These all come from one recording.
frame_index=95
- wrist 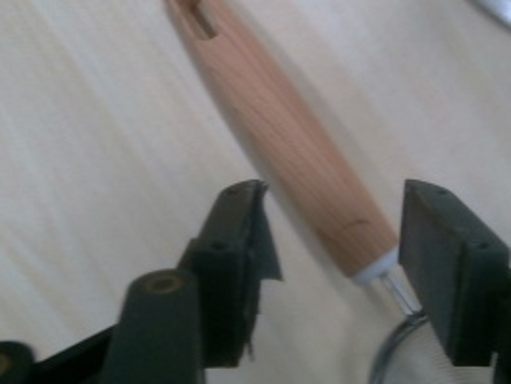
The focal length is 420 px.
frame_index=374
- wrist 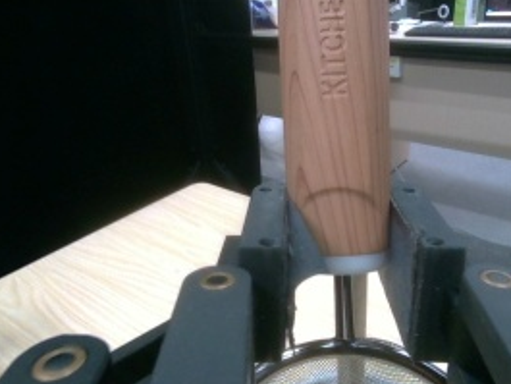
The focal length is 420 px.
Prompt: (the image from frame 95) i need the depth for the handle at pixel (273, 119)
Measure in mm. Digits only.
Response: 148

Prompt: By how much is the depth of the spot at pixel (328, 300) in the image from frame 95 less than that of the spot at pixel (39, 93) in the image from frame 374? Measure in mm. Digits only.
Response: 960

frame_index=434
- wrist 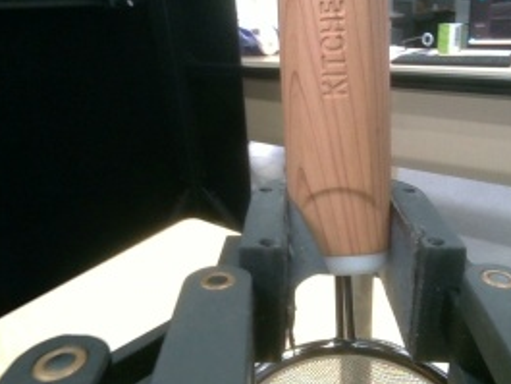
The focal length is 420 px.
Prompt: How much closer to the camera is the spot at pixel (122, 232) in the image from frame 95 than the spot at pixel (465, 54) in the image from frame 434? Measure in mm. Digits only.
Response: 1220

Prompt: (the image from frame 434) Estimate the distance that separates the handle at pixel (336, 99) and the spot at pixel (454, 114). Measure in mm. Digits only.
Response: 1414

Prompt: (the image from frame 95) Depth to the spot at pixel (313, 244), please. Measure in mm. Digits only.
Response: 159

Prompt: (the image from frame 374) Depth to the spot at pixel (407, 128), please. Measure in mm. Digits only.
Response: 1484

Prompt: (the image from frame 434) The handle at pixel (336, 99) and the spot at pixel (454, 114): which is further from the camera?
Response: spot at pixel (454, 114)

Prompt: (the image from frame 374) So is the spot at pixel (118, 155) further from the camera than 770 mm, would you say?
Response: Yes

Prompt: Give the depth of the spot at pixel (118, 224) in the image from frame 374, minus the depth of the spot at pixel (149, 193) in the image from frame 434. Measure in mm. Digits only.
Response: -766

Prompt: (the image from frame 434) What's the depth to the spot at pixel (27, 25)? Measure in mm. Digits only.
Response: 1073

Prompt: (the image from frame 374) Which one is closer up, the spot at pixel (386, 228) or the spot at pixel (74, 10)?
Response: spot at pixel (386, 228)

